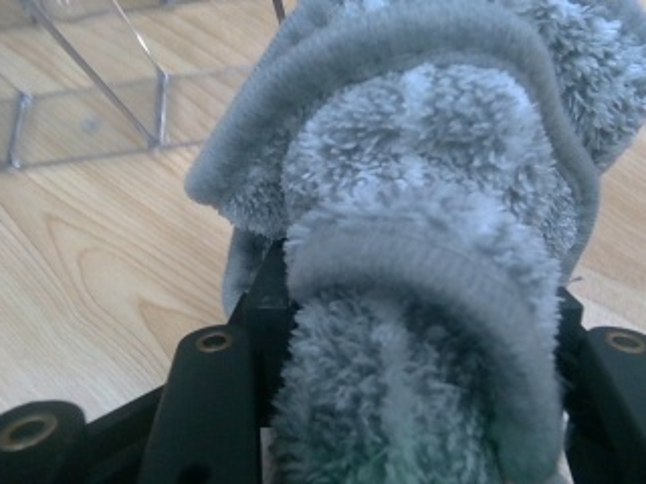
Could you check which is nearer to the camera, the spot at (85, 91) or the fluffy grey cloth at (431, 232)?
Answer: the fluffy grey cloth at (431, 232)
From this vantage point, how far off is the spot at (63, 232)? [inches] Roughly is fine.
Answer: 9 in
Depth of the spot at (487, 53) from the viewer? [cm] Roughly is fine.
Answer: 7 cm
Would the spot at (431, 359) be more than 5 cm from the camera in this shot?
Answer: yes
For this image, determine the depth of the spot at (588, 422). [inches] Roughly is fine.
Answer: 3 in
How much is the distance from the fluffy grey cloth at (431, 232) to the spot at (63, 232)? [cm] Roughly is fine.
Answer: 21 cm
